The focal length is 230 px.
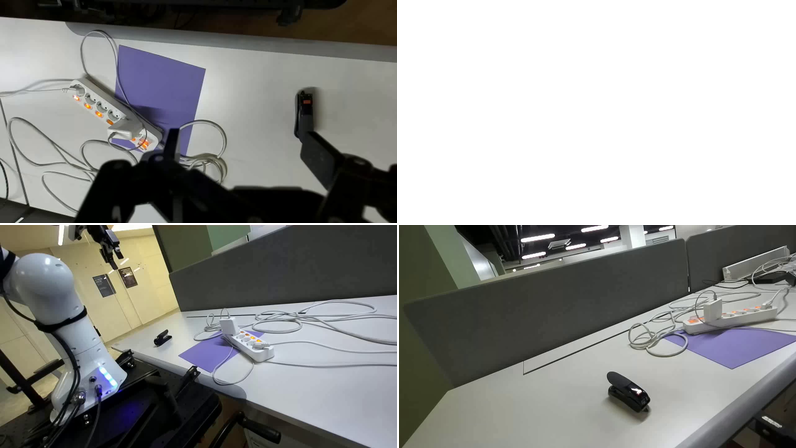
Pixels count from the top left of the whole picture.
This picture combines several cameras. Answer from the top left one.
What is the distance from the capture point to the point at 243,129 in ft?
2.141

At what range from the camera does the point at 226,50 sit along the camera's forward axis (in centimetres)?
58.7

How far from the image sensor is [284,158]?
2.153ft

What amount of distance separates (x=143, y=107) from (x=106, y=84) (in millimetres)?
134

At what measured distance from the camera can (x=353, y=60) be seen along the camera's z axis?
53.3 centimetres

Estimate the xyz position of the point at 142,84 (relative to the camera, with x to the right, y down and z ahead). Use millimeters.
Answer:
(-170, -81, 672)

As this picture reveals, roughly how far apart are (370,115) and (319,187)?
0.807ft

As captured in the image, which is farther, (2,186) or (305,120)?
(2,186)

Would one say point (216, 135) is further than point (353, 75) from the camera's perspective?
Yes

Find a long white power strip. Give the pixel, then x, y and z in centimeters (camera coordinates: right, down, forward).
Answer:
(101, 107), at (-30.2, -1.6, 69.8)

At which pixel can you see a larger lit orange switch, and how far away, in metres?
(144, 143), 0.696 metres

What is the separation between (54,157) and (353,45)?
40.13 inches

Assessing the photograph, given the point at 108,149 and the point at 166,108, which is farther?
the point at 108,149

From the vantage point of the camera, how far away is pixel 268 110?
618 mm

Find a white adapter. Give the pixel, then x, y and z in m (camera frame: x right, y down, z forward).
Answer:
(126, 128), at (-0.199, 0.045, 0.615)

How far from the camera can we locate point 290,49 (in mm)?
557

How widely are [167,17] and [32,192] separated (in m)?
1.072

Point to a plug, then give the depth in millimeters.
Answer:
(76, 90), 663 millimeters

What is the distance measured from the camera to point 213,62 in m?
0.604

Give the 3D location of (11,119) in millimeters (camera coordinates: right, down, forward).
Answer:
(-693, 25, 836)

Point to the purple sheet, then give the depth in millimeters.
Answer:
[164,83], 655 millimeters

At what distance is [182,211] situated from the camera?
0.099m
